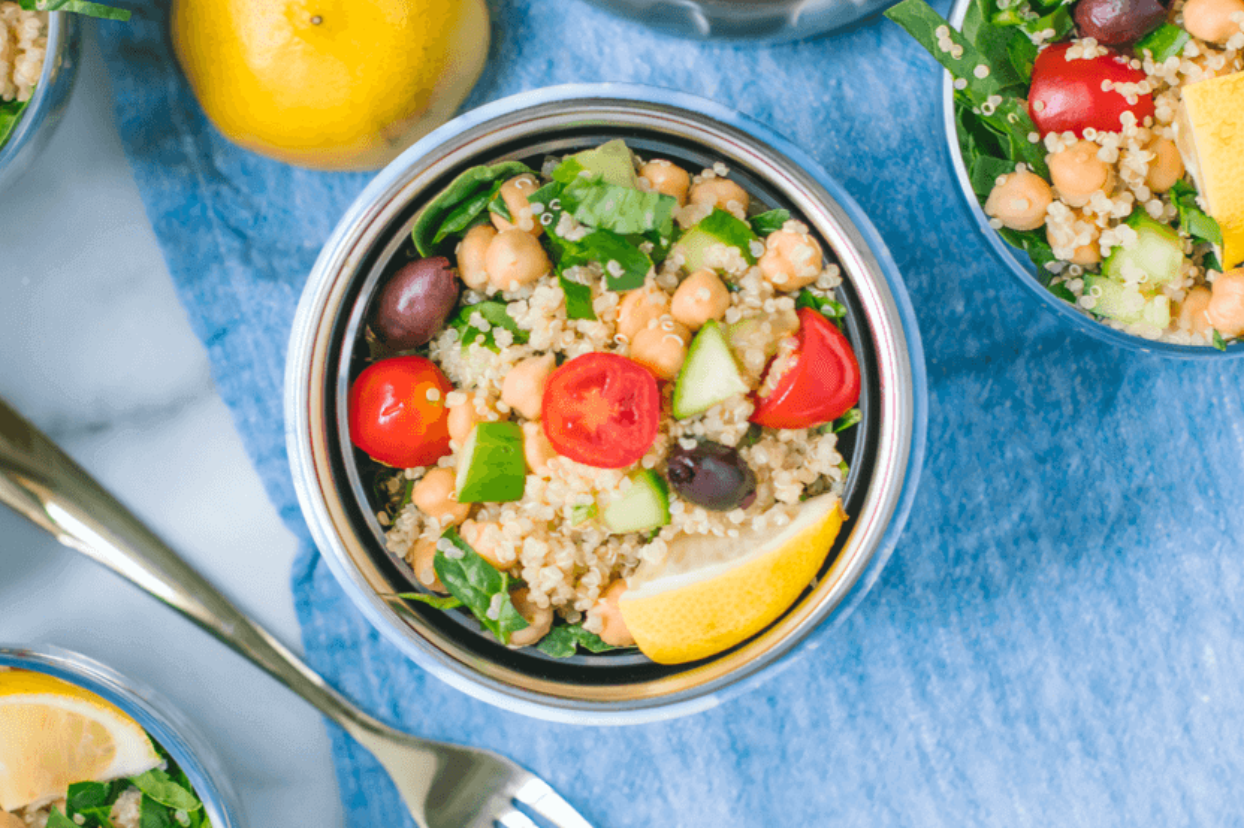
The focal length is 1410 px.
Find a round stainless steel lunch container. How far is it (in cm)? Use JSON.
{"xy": [392, 247], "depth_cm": 27.5}
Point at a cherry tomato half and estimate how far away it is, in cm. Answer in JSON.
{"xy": [812, 378], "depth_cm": 25.8}
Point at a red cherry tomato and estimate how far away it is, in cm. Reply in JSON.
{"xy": [603, 410], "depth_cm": 24.6}
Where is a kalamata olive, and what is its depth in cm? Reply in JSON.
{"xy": [1122, 9], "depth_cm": 27.2}
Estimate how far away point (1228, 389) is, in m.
0.322
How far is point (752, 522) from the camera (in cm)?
26.2
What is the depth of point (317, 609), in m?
0.325
